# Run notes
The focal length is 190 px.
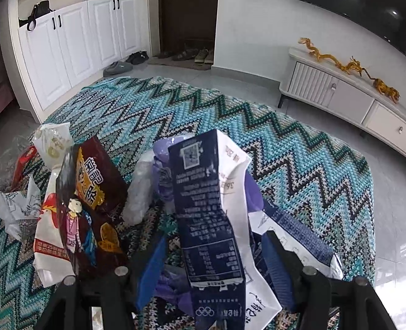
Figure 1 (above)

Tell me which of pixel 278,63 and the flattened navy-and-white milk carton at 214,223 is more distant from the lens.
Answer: Pixel 278,63
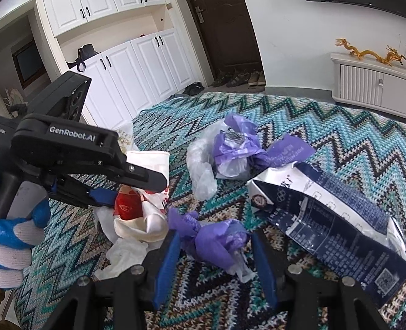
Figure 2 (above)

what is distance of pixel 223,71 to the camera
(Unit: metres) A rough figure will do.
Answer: About 2.30 m
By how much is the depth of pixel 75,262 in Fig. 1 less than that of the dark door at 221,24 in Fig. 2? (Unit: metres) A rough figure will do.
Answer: 1.72 m
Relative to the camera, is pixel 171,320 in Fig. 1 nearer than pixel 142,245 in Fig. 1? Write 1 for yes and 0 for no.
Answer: 1
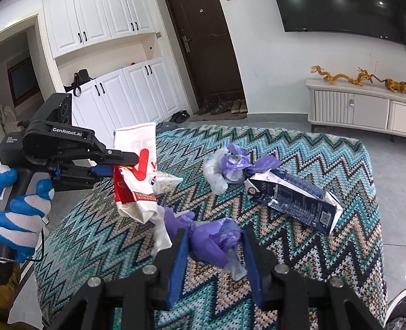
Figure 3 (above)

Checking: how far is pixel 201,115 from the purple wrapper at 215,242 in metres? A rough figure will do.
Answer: About 2.35 m
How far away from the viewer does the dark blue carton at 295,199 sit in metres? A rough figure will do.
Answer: About 0.21 m
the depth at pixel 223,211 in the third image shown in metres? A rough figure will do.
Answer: About 0.26 m
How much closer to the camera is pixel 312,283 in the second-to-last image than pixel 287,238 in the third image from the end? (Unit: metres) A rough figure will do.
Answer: 0.08 m
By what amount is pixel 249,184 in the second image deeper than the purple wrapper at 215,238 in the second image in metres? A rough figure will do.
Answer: About 0.03 m
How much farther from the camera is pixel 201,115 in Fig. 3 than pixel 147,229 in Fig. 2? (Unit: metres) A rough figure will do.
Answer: 2.22 m
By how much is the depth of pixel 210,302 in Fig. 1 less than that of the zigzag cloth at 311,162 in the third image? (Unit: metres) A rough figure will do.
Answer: 0.20 m
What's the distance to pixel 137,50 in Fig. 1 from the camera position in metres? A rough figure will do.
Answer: About 1.95 m
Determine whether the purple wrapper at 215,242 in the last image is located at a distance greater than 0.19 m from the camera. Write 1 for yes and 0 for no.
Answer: 0
